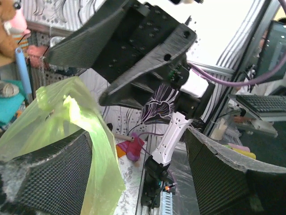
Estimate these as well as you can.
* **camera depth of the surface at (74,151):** 10.2 cm.
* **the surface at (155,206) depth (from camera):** 64.2 cm.
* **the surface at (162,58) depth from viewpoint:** 15.9 cm.
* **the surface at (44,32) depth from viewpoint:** 76.8 cm.
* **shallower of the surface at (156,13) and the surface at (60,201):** The surface at (60,201).
